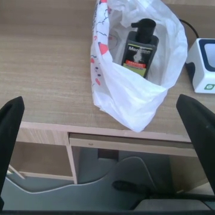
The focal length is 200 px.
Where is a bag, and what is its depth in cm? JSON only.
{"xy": [129, 95], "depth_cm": 31.5}
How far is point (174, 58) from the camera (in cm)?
37.5
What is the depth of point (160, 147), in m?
0.466
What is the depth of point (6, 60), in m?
0.493
